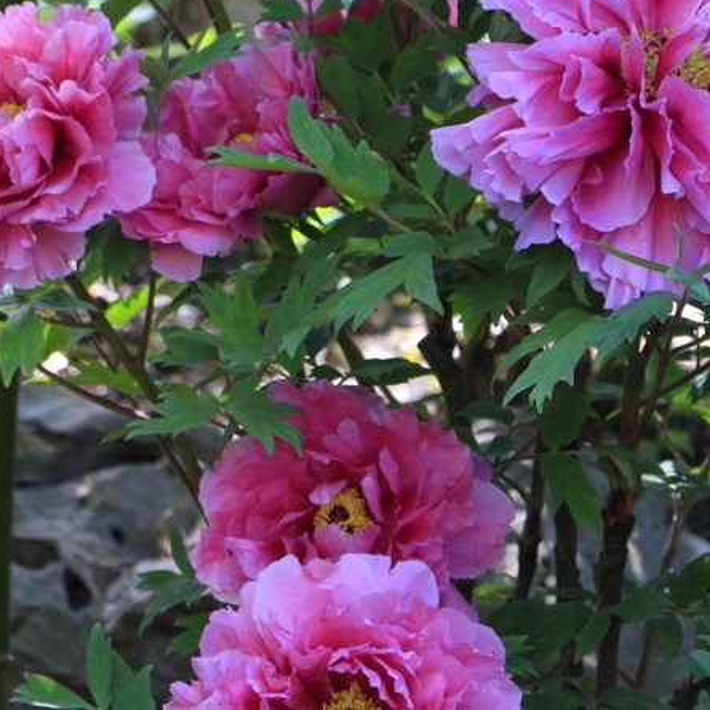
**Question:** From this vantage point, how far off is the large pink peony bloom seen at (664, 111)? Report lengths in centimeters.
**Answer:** Approx. 86 cm

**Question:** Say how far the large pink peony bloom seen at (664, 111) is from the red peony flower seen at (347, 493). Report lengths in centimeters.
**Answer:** Approx. 27 cm

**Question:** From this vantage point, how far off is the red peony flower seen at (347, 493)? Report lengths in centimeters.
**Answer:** Approx. 101 cm

